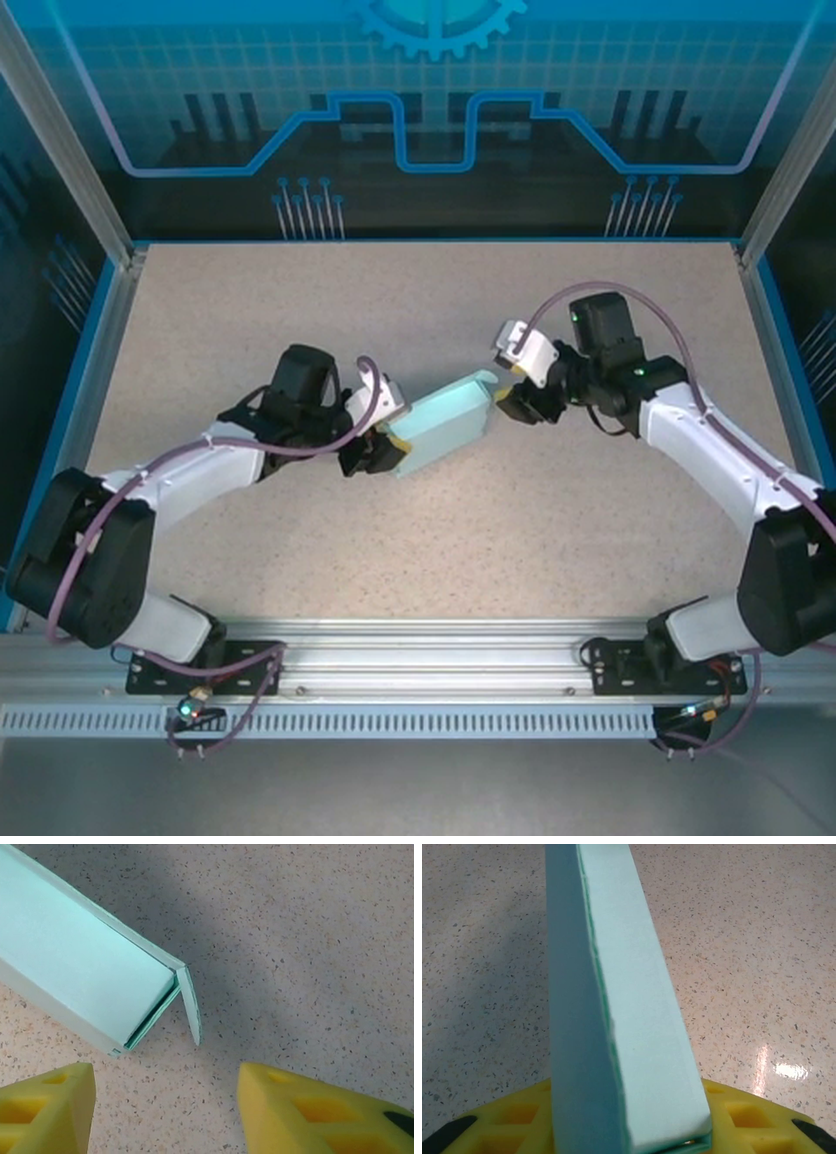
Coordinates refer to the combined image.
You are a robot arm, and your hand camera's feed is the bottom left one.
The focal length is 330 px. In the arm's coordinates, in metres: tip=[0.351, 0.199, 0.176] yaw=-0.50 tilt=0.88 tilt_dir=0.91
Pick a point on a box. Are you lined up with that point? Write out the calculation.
Box: pixel (27, 930)
Going straight down, the gripper lands at: (125, 1089)
Error right in the picture: about -0.052 m
Error up in the picture: about 0.058 m
Picture right, in the arm's axes = (cos(yaw), sin(yaw)) = (cos(-0.50), sin(-0.50)) = (0.878, -0.479)
Picture up, in the arm's axes = (-sin(yaw), cos(yaw)) = (0.479, 0.878)
Move = error right * picture right + error up * picture up = -0.052 * (0.878, -0.479) + 0.058 * (0.479, 0.878) = (-0.018, 0.076) m
Target = tip + move = (0.351, 0.199) + (-0.018, 0.076) = (0.333, 0.275) m
Length of the move = sqrt((-0.018)^2 + 0.076^2) = 0.078 m
Lined up (within 0.02 m)? 0.078 >= 0.02, so no
